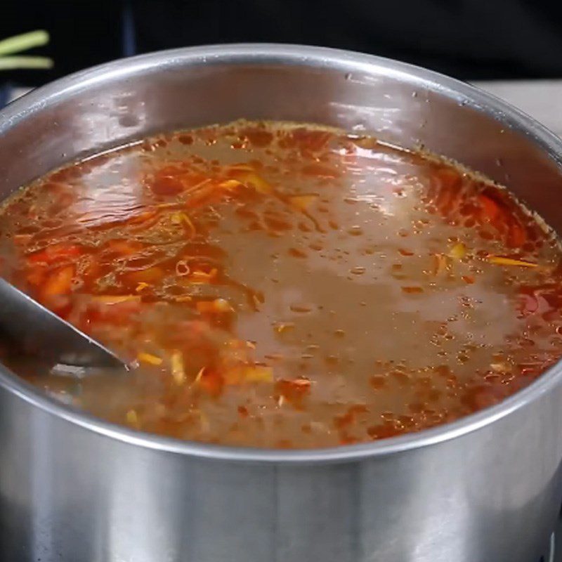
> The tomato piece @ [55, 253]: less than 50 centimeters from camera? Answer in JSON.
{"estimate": false}
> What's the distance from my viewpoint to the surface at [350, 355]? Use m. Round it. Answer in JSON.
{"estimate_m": 0.87}
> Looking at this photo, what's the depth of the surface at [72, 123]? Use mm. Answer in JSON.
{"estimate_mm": 991}
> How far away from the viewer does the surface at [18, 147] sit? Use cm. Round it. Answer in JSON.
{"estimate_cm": 96}
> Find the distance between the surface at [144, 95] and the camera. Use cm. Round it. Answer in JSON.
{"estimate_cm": 101}
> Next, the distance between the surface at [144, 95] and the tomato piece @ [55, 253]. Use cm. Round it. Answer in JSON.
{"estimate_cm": 12}
